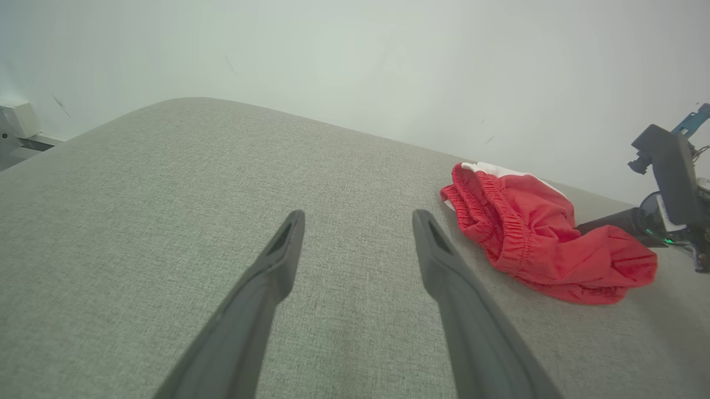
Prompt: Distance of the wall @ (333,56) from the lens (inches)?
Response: 20.8in

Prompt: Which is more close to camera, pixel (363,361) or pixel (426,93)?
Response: pixel (363,361)

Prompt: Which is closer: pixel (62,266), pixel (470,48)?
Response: pixel (62,266)

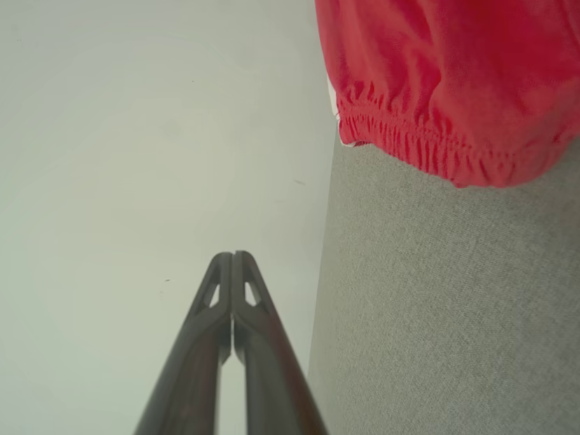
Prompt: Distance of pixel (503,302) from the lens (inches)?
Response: 6.9in

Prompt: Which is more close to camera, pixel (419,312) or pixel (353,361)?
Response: pixel (419,312)

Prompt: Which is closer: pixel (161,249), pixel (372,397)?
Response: pixel (372,397)

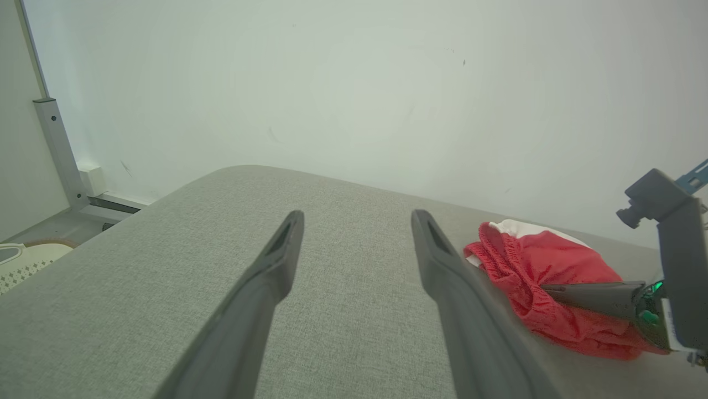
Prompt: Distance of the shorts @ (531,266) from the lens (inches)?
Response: 10.9in

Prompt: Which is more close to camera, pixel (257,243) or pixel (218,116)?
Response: pixel (257,243)

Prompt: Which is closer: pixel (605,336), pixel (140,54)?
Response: pixel (605,336)

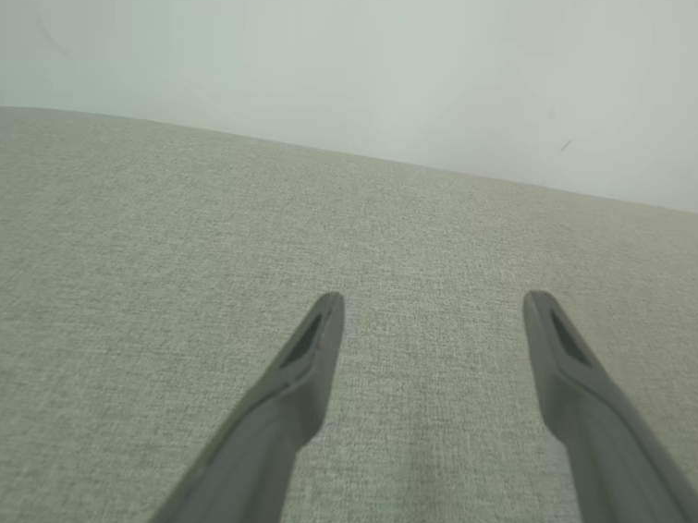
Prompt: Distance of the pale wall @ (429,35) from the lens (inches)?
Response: 19.3in

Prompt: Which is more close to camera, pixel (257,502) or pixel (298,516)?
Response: pixel (257,502)

